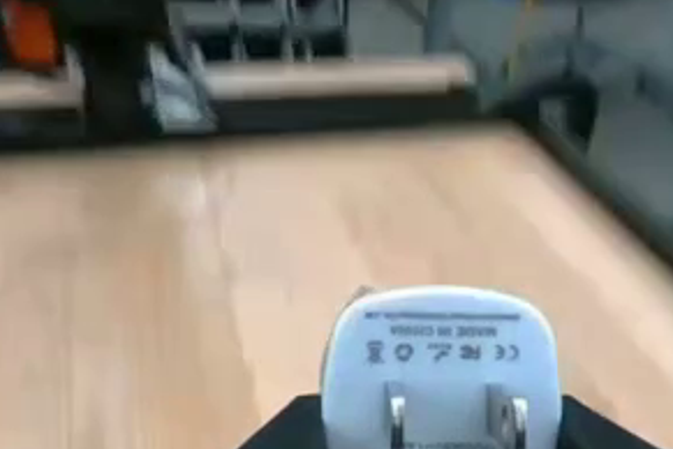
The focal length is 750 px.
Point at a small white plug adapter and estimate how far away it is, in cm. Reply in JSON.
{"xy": [440, 433], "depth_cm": 9.4}
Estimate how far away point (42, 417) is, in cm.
37.9
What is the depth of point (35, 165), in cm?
60.1
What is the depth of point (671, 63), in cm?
327.0
